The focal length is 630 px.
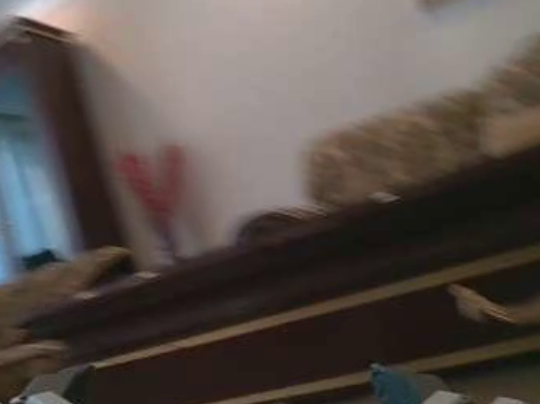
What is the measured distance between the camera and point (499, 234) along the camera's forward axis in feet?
2.26

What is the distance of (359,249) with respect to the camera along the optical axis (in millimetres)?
737

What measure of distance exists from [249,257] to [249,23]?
2583 millimetres

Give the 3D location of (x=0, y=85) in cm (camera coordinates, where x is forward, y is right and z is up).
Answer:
(326.2, -144.3, 62.5)

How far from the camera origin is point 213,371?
81.7 centimetres

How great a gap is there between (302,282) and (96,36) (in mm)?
3122

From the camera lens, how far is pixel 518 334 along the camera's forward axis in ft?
2.27

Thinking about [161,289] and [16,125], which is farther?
[16,125]

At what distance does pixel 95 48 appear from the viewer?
3.52m

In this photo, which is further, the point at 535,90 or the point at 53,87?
the point at 53,87

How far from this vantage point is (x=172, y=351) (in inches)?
32.93

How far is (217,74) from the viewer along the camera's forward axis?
10.605ft

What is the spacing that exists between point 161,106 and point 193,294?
8.751 ft

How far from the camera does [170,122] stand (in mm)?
3335

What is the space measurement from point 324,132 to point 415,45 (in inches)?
21.40

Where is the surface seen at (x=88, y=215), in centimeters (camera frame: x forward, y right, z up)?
(321.1, -94.9, -7.2)

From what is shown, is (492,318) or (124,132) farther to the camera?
(124,132)

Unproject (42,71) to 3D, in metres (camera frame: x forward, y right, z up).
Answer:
(3.250, -1.205, 0.692)

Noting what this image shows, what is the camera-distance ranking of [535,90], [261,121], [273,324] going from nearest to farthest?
[273,324] → [535,90] → [261,121]

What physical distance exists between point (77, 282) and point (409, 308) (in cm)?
119.6

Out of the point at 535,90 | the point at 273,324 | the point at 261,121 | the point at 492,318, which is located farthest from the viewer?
the point at 261,121

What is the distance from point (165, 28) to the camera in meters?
3.35

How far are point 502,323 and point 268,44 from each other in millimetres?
2607
